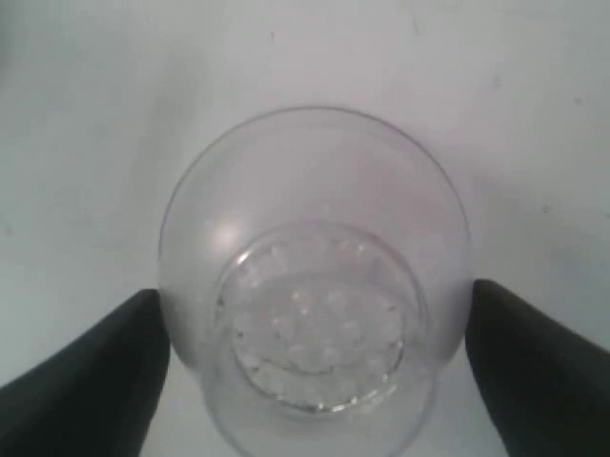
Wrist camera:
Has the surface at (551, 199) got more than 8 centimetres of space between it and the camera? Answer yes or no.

Yes.

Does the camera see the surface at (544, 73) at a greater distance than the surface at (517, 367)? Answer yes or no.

Yes.

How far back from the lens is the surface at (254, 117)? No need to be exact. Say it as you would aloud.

Fourteen centimetres.

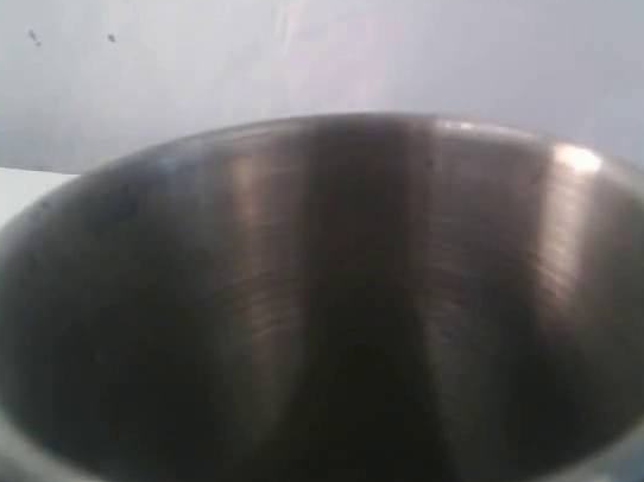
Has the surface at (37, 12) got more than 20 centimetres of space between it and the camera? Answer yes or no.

Yes.

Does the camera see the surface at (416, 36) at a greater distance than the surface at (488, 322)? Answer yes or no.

Yes.

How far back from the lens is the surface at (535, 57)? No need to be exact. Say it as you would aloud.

Thirty-six centimetres.

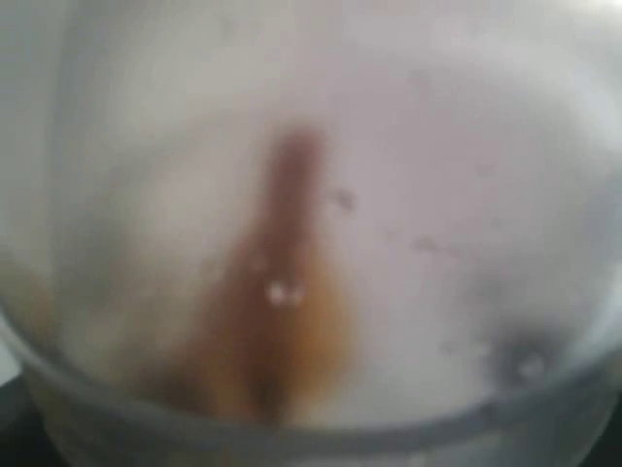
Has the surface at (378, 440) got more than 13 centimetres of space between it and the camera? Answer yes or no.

No.

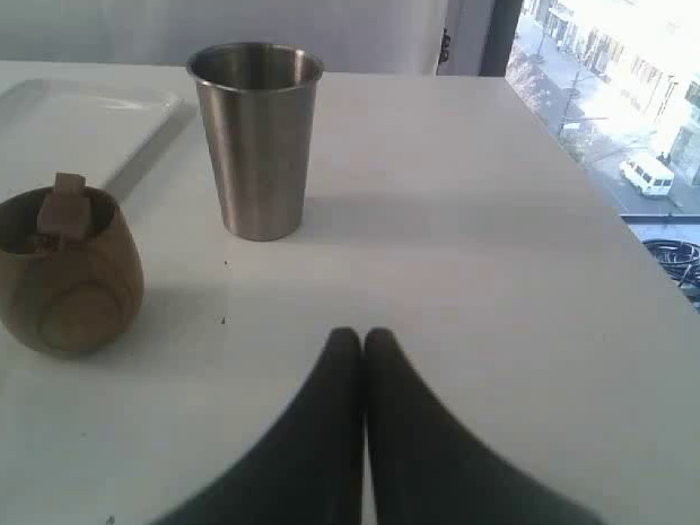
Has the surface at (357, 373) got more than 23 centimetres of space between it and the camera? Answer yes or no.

No.

